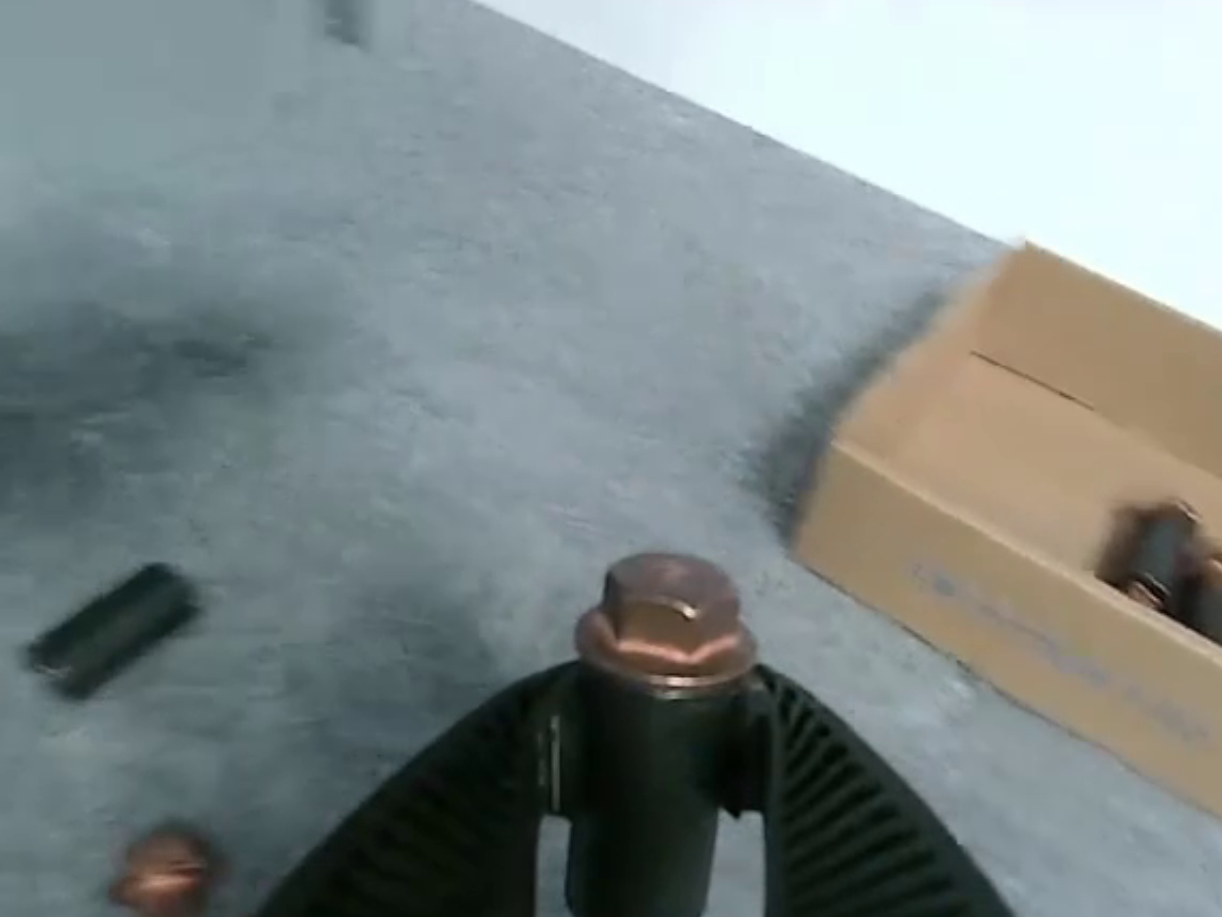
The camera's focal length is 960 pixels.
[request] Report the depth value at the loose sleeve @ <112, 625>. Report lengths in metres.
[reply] 0.225 metres.
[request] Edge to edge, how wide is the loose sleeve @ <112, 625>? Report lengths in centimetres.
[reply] 1.7 centimetres.
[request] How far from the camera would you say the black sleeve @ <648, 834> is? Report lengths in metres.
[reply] 0.118 metres.
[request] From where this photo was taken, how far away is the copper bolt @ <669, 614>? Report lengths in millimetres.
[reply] 114 millimetres.
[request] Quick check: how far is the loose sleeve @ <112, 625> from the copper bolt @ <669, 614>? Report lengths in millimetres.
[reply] 175 millimetres.
